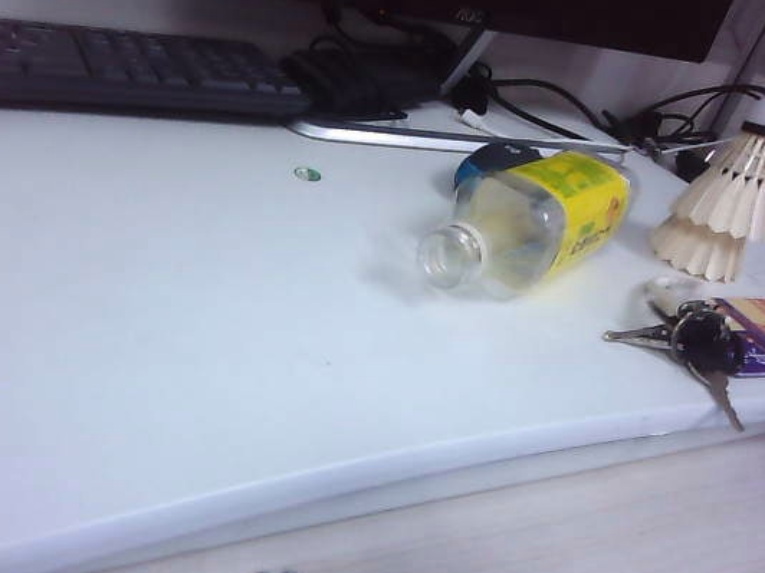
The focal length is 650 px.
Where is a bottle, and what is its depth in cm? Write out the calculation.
Position in the image: (531, 219)
Endpoints: (510, 169), (540, 279)
Span in pixels = √((540 - 510)² + (279 - 169)²) = 114 px
Physical span ≈ 5.9 cm
Depth = focal length × physical span / span in pixels = 650 × 5.9 / 114 = 33.6 cm
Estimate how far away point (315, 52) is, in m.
0.534
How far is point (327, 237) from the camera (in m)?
0.366
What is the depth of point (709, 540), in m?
0.323
